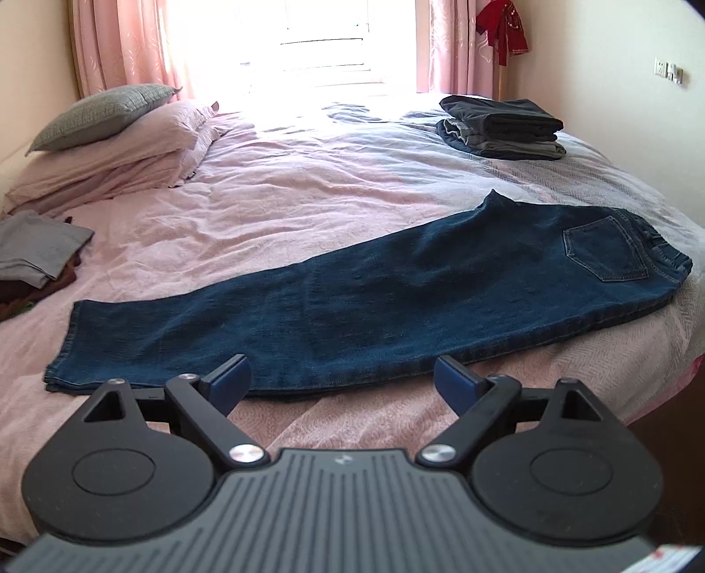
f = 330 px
measured depth of the bed at x=308, y=185 (centimetres) = 64.1
the bed at x=308, y=185 ↔ the spot at pixel x=150, y=373 distance (centimetres) = 47.5
the spot at pixel x=494, y=219 z distance from camera (centimetres) = 42.9
